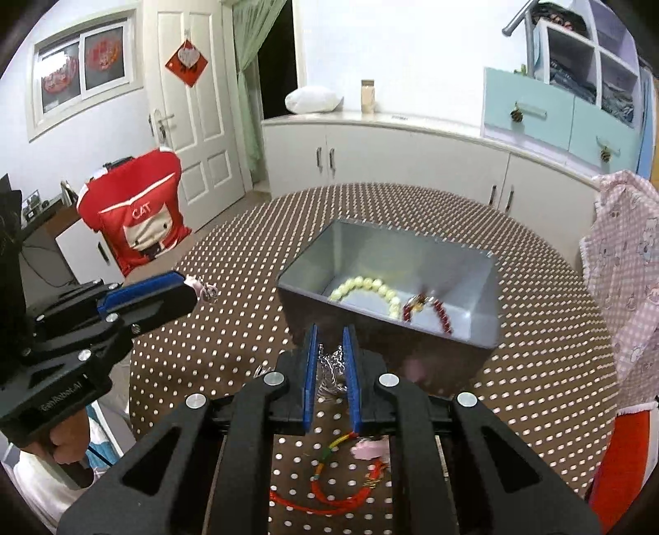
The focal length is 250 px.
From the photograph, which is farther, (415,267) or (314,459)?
(415,267)

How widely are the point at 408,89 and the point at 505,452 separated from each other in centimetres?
145.5

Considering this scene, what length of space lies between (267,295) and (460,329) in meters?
0.182

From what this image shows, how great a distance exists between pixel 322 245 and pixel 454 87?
1287 millimetres

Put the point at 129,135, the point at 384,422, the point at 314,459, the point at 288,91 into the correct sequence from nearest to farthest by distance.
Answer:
the point at 384,422 < the point at 314,459 < the point at 129,135 < the point at 288,91

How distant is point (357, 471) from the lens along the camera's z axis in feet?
0.390

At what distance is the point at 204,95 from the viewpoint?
4.721 ft

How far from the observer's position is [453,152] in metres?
0.757

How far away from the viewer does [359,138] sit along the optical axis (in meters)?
0.926

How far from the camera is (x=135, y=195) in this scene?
715 millimetres

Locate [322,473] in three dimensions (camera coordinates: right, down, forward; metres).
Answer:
(-0.004, 0.126, 0.119)

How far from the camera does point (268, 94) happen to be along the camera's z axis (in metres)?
1.943

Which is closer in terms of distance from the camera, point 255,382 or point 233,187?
point 255,382

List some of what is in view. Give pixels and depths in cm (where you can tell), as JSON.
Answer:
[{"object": "red bead bracelet", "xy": [439, 311]}, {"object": "silver chain", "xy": [330, 368]}, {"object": "red cord bracelet", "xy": [330, 490]}, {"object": "grey box", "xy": [313, 255], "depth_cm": 19.9}, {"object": "pink charm", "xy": [369, 449], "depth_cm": 12.2}, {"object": "cream bead bracelet", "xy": [371, 288]}]

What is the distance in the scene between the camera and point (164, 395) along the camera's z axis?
6.14 inches

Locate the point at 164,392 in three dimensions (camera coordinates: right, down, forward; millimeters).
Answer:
(-133, 101, 158)

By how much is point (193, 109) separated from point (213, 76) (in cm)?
36.6

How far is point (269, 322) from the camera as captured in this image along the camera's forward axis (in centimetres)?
21.8
